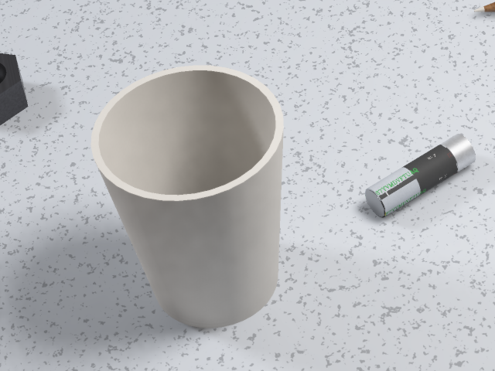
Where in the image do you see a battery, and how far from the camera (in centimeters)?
(420, 175), 75.9 centimeters

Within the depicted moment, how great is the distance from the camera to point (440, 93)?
0.812m

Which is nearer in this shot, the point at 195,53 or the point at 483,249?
the point at 483,249

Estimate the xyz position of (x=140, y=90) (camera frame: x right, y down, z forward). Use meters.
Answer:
(-0.042, -0.037, 0.710)

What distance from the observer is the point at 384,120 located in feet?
2.637

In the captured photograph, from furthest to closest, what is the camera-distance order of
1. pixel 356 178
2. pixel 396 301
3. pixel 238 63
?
pixel 238 63 > pixel 356 178 > pixel 396 301

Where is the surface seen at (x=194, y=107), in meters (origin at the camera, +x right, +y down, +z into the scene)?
(-0.021, -0.032, 0.722)

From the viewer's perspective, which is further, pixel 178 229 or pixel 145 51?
pixel 145 51

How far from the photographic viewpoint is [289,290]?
740 mm

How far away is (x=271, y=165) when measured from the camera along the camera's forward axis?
0.675 metres

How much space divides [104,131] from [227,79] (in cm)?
5.3

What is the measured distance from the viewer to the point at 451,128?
0.795 metres

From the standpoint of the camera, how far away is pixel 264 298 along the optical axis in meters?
0.731

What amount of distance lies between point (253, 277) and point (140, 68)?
17.1cm

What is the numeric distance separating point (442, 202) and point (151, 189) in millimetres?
126

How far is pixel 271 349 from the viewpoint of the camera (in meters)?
0.719

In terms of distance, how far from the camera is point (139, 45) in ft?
2.819

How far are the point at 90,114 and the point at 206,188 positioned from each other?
10.5cm
